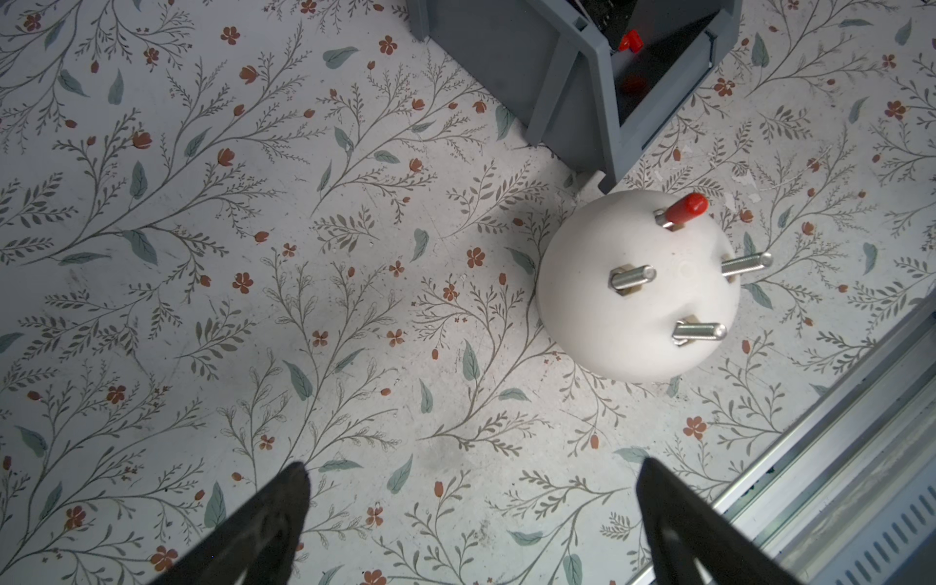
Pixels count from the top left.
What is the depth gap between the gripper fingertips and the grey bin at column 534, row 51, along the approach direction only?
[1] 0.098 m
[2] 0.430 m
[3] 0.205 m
3
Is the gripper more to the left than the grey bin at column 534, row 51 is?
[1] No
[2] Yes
2
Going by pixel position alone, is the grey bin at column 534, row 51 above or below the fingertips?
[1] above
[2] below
1
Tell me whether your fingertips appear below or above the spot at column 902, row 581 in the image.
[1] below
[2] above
2
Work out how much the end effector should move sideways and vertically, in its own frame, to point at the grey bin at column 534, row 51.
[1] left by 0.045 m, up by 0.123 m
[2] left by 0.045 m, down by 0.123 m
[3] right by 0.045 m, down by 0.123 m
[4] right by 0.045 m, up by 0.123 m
4
